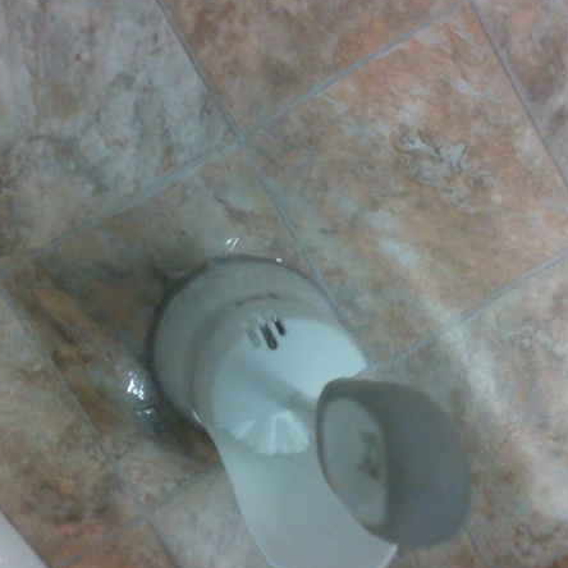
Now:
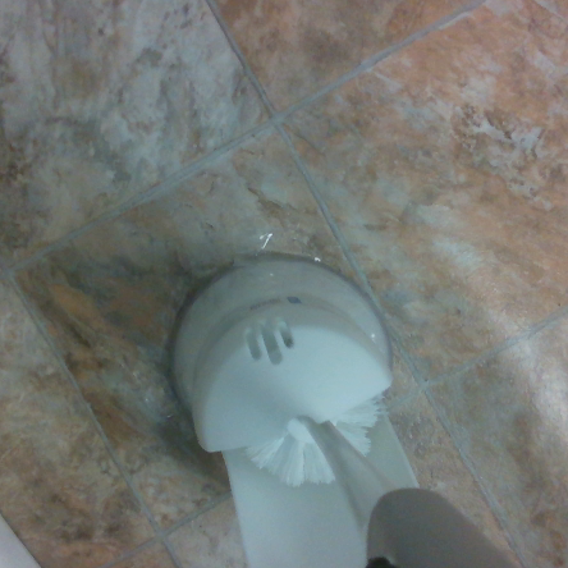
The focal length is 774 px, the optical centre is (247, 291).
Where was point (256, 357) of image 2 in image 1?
[256, 345]
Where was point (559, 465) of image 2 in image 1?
[487, 431]
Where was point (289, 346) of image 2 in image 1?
[283, 334]
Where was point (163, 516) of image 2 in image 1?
[147, 495]
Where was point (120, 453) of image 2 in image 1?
[107, 440]
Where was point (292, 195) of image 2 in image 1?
[255, 203]
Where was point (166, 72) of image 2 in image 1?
[139, 94]
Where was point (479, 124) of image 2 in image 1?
[413, 142]
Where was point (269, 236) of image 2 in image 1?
[236, 240]
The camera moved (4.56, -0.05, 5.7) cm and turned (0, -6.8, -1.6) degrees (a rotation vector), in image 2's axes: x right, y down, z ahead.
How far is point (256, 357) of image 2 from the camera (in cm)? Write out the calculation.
Same point in image 1: (256, 345)
Lens distortion: small
Without the rotation = (256, 345) rotated by (0, 6.8, 1.6) degrees = (347, 347)
Parallax in x = 347 - 256 = 91 px
Pixels from centre = 347 - 247 = 100 px
Depth = (focal length · move right - pixels from centre · move ahead) / parallax = (774 · 4.56 - 100 · 5.7) / 91 = (3529.44 - 570) / 91 = 2959.44 / 91 = 32.5 cm
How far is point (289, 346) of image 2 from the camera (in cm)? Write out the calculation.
Same point in image 1: (283, 334)
Lens distortion: small
Without the rotation = (283, 334) rotated by (0, 6.8, 1.6) degrees = (375, 337)
Parallax in x = 375 - 289 = 86 px
Pixels from centre = 375 - 247 = 128 px
Depth = (focal length · move right - pixels from centre · move ahead) / parallax = (774 · 4.56 - 128 · 5.7) / 86 = (3529.44 - 729.6) / 86 = 2799.84 / 86 = 32.6 cm
